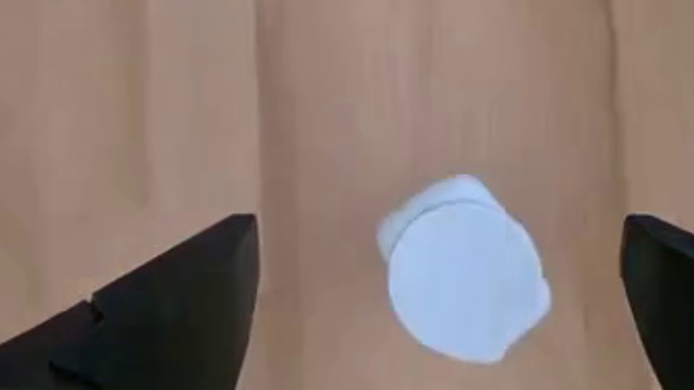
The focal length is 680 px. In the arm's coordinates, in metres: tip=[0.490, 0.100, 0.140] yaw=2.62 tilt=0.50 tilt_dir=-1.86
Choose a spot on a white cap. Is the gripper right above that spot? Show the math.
White cap: at (469, 289)
Going straight down, the gripper lands at: (456, 229)
Offset right in the image ≈ 0.004 m
Offset up in the image ≈ -0.014 m
Image right, in the arm's axes = (cos(yaw), sin(yaw)) = (cos(2.62), sin(2.62)) = (-0.867, 0.498)
Image up, in the arm's axes = (-sin(yaw), cos(yaw)) = (-0.498, -0.867)
Move = offset right * image right + offset up * image up = 0.004 * (-0.867, 0.498) + (-0.014) * (-0.498, -0.867) = (0.004, 0.014) m
New position = tip + move = (0.490, 0.100) + (0.004, 0.014) = (0.494, 0.114) m
Distance to move = sqrt(0.004^2 + 0.014^2) = 0.015 m
Lined up (within 0.02 m)? 0.015 < 0.02, so yes
